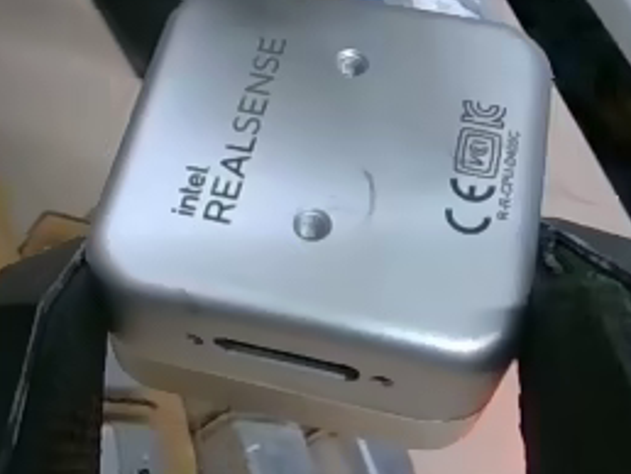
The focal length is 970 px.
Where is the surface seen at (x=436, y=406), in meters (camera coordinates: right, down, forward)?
(0.012, 0.017, 0.099)

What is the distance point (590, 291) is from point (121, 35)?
0.307 feet

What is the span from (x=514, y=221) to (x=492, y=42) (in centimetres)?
2.2

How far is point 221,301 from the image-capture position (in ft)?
0.297

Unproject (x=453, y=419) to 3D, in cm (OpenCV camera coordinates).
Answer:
(1.4, 1.8, 10.1)

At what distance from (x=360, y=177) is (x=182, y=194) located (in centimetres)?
1.8

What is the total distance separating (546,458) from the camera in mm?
88

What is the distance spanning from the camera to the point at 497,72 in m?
0.103

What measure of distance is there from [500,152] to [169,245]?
3.4 cm

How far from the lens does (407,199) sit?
96 mm

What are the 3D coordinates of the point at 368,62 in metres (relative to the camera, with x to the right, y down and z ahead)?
(0.005, -0.019, 0.104)

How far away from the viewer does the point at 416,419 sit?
0.103 metres

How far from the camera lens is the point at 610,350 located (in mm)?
74

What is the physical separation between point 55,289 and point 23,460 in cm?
2.5

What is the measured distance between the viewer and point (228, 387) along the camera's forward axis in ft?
0.346

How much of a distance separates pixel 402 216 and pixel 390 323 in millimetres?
11

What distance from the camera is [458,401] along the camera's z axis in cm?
9.7

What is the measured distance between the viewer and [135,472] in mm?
220
